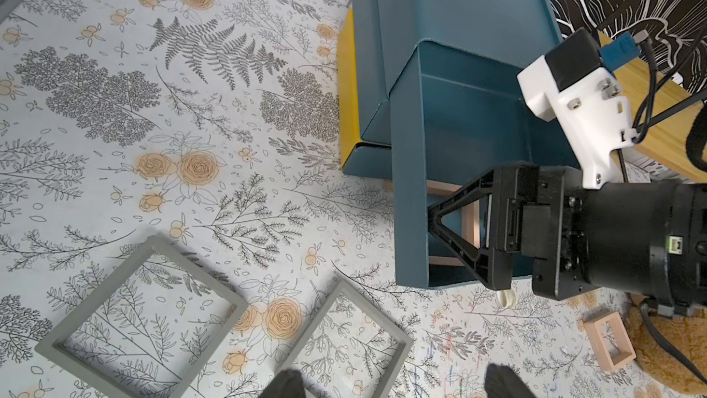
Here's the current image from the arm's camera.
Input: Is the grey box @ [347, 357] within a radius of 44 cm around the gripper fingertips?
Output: Yes
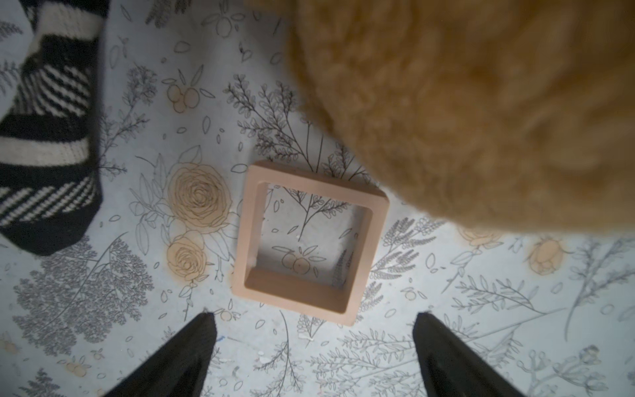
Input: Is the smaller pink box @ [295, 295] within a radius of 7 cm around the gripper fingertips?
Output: Yes
